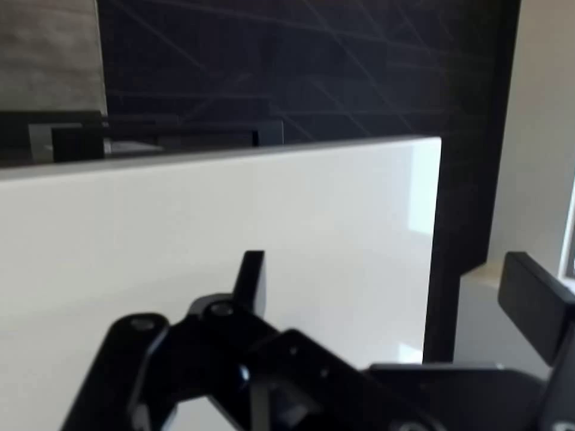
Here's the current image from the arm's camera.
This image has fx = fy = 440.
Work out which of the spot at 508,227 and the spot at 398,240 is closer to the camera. the spot at 398,240
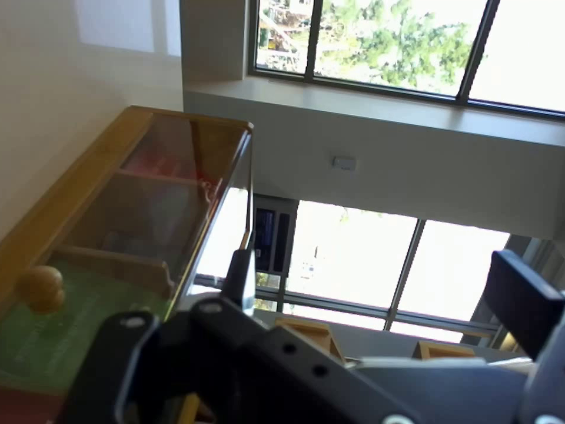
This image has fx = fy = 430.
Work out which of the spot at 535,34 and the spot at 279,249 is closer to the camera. the spot at 535,34
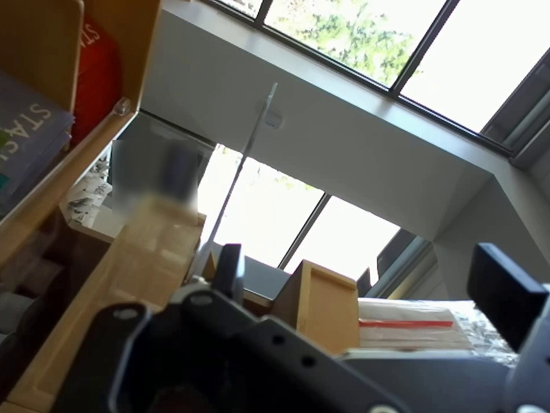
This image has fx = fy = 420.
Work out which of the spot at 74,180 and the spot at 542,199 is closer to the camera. the spot at 74,180
